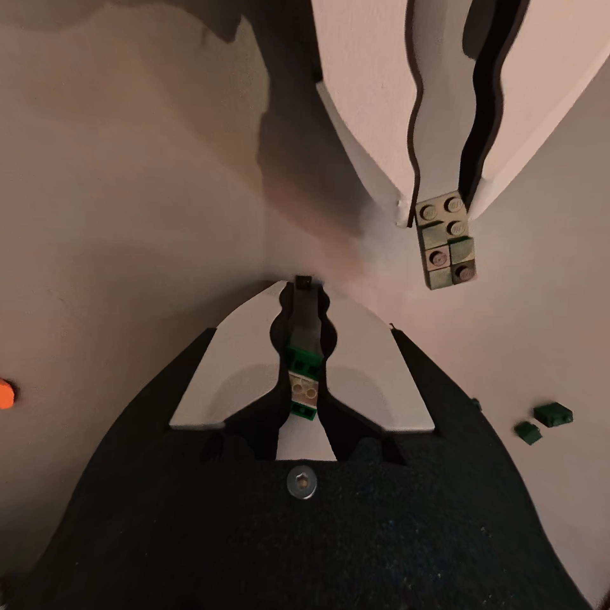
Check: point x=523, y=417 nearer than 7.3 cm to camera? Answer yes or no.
no
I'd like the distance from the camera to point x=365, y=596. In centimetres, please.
Estimated at 3.7 cm.
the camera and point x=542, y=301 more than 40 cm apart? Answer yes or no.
no
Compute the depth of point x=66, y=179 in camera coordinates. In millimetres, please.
I'd say 131 mm.
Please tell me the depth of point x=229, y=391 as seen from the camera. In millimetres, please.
About 71 mm from the camera.
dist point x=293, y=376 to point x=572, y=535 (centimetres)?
That's roughly 25.1 cm.
